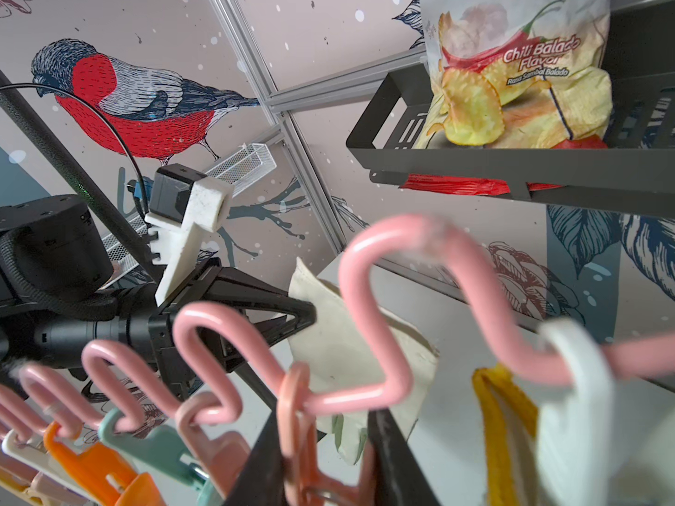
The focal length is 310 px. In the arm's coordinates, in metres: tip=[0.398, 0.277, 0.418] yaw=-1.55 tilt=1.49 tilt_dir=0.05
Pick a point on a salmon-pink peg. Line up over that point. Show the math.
Salmon-pink peg: pixel (299, 421)
Spot straight below the gripper: (329, 411)
Offset right in the picture ≈ -0.003 m
Offset up in the picture ≈ -0.010 m
Picture right, in the arm's axes = (cos(yaw), sin(yaw)) = (cos(-1.55), sin(-1.55)) = (0.021, -1.000)
Picture up, in the arm's axes = (-sin(yaw), cos(yaw)) = (1.000, 0.021)
Move = offset right * picture right + offset up * picture up = -0.003 * (0.021, -1.000) + (-0.010) * (1.000, 0.021) = (-0.010, 0.003) m
New position = tip + move = (0.398, 0.277) + (-0.010, 0.003) = (0.388, 0.280) m
Distance to move = sqrt((-0.010)^2 + 0.003^2) = 0.010 m
Lined up to begin with (within 0.02 m)? 0.010 < 0.02, so yes
